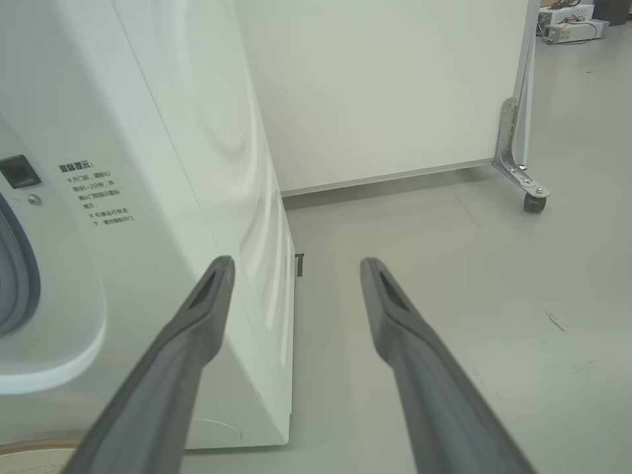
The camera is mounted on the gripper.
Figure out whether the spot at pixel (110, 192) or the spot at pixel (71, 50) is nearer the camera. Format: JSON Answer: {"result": "spot at pixel (71, 50)"}
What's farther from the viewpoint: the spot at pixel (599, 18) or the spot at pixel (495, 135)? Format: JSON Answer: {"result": "spot at pixel (599, 18)"}
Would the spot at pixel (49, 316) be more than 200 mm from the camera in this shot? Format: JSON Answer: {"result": true}
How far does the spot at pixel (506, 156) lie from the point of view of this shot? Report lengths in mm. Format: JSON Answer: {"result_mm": 879}
